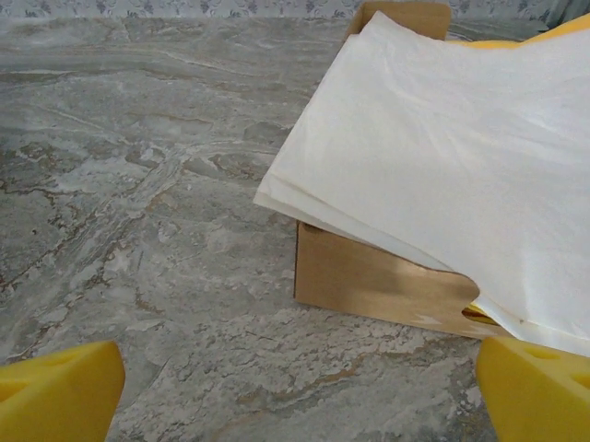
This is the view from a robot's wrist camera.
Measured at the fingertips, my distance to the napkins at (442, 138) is 119 millimetres.
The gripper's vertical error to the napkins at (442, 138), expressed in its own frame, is 37 millimetres up.
